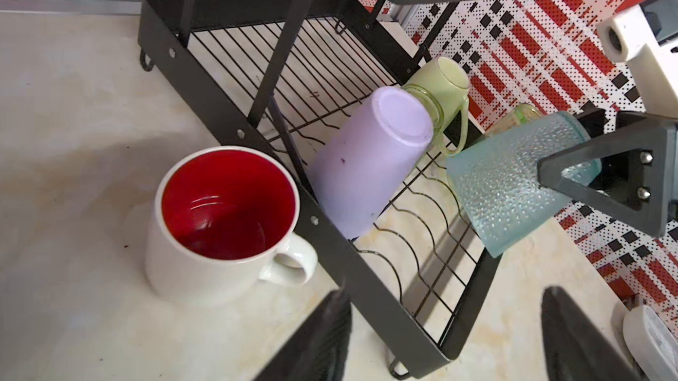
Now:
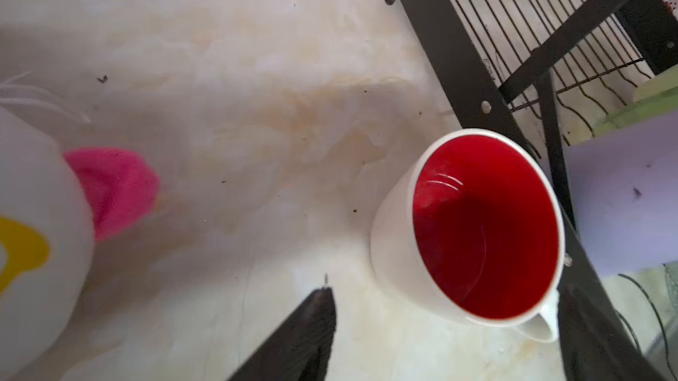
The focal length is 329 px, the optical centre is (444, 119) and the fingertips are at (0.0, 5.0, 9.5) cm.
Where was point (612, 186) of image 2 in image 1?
[331, 161]
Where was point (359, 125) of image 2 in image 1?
[123, 177]
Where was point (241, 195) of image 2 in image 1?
out of view
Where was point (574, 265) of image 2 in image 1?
[319, 223]
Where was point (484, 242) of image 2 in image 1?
[260, 230]
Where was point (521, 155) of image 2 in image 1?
[256, 155]
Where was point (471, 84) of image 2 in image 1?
[227, 121]
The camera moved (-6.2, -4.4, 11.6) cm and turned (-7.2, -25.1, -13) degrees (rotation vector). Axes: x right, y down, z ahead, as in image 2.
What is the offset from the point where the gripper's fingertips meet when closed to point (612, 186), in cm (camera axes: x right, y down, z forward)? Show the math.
Match in image 1: (331, 161)
Lens distortion: small
Without the rotation = (331, 161) rotated by (7.2, 25.1, 13) degrees = (477, 109)
Parallax in x = 477 - 612 = -135 px
Pixels from centre = 477 - 444 = 33 px
Depth = (focal length · move right - pixels from centre · move ahead) / parallax = (329 · (-6.2) - 33 · 11.6) / (-135) = (-2039.8 - 382.8) / (-135) = -2422.6 / (-135) = 17.9 cm
Right of the camera ≈ 9.1 cm
Down from the camera ≈ 3.4 cm
Offset = (right, down, depth) - fingertips = (9.1, 3.4, 17.9) - (0.0, 5.0, 9.5) = (9.1, -1.6, 8.4) cm
Between the fingers? no
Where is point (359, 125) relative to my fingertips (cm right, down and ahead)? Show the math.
Match in image 1: (123, 177)
Lens distortion: small, but non-square pixels can throw off triangulation
Estimated depth ≈ 23.4 cm
Right of the camera = (x - centre x) · depth / focal length = (359 - 444) · 23.4 / 329 = -6.0 cm
Down from the camera = (y - centre y) · depth / focal length = (125 - 119) · 23.4 / 329 = 0.4 cm
Offset = (right, down, depth) - fingertips = (-6.0, 0.4, 23.4) - (0.0, 5.0, 9.5) = (-6.0, -4.6, 13.9) cm
Between the fingers? no
